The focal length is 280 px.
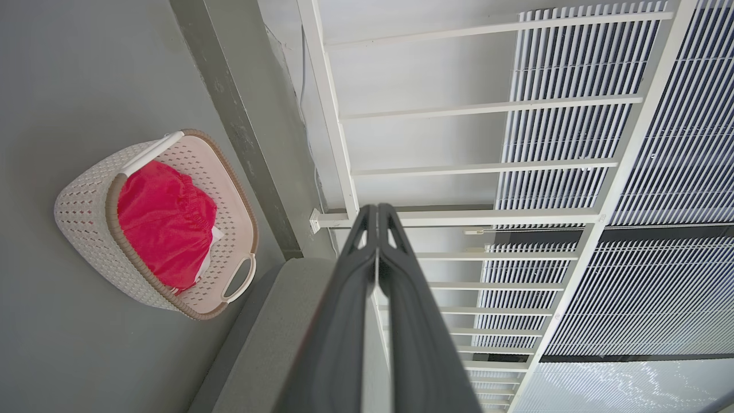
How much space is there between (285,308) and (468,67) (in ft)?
2.83

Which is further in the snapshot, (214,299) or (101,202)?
(214,299)

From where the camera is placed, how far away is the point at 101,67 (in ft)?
1.38

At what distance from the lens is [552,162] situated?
81.0 centimetres

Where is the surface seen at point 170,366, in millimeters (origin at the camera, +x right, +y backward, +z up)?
(-373, -515, -323)

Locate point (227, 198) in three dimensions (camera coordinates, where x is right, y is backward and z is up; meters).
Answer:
(-0.276, -0.556, -0.003)

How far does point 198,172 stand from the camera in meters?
0.51

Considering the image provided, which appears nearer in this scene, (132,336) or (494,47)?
(132,336)

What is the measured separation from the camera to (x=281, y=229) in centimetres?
91.1

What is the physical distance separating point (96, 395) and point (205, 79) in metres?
0.62

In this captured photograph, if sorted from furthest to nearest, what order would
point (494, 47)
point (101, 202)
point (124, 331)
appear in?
point (494, 47) > point (124, 331) > point (101, 202)

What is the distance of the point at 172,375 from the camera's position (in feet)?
1.70

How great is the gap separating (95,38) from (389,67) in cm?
74.2

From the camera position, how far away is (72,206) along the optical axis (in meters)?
0.33

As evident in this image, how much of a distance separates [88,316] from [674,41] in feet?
4.05

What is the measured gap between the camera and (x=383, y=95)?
0.99 m

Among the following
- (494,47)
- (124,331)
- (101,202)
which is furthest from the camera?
(494,47)

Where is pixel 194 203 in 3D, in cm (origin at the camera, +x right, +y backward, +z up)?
(-31.1, -50.2, -1.1)

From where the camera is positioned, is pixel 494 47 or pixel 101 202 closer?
pixel 101 202

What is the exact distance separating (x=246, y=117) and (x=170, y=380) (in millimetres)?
578

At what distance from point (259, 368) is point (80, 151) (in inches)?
18.74

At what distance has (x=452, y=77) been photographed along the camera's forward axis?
0.90 m

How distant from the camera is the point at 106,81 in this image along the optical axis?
0.43m
